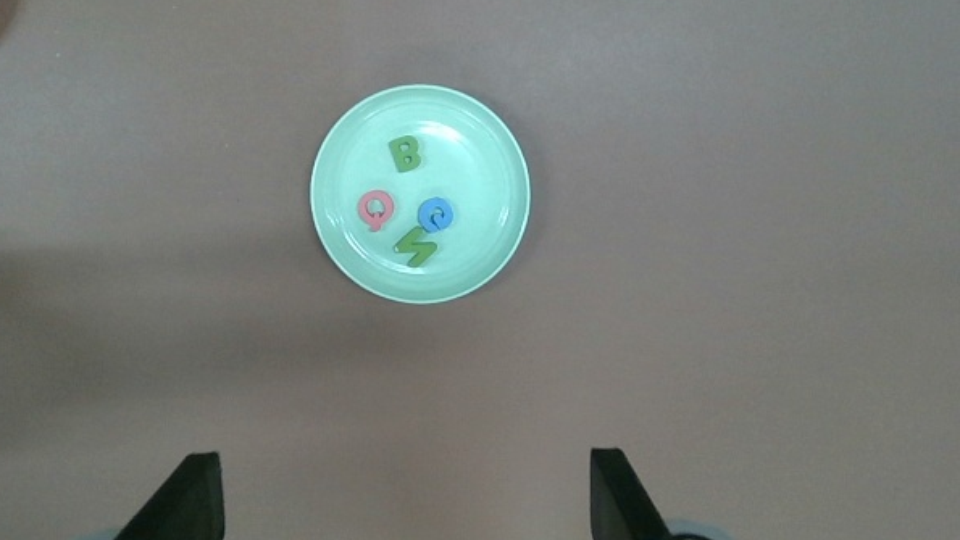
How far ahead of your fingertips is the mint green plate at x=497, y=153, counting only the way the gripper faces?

42.1cm.

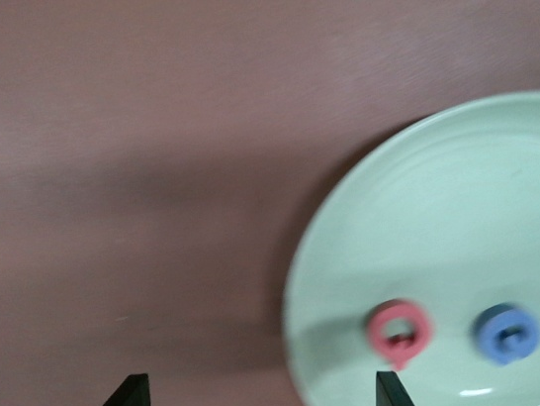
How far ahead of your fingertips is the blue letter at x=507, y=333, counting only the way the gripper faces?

3.5cm.

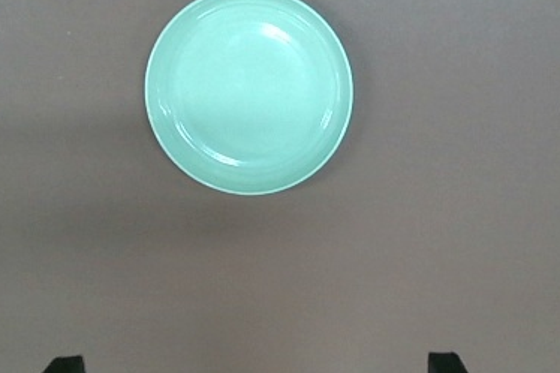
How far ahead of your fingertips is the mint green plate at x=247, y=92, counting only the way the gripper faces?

42.1cm.

